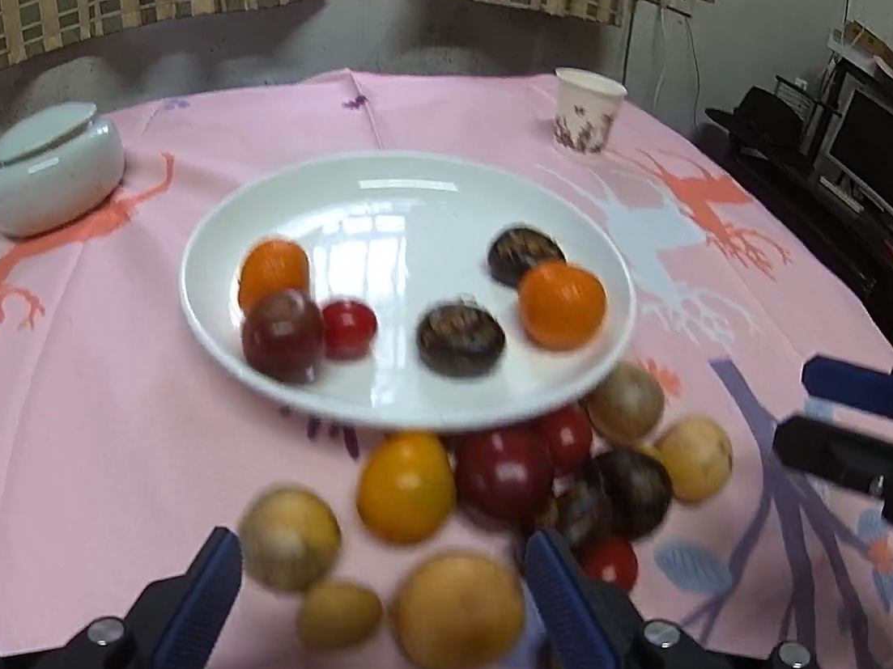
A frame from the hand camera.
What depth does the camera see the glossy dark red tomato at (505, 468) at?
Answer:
0.180 m.
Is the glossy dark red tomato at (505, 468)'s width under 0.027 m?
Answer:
No.
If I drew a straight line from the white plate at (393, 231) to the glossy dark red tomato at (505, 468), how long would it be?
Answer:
0.198 m
